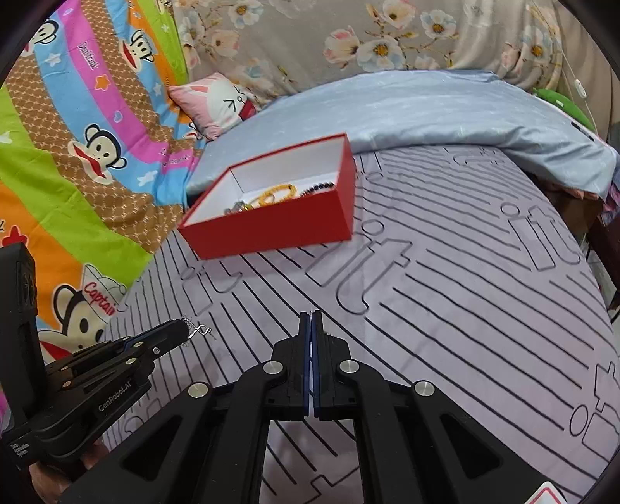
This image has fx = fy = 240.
1. Depth-wise, which is further back, point column 193, row 195 or point column 350, row 307?
Point column 193, row 195
2. How far is it from point column 334, row 188 over to point column 168, row 84? A rough figure will do.
105 cm
3. Along the viewing direction, how far away is point column 334, row 441? A rough figure will do.
13 cm
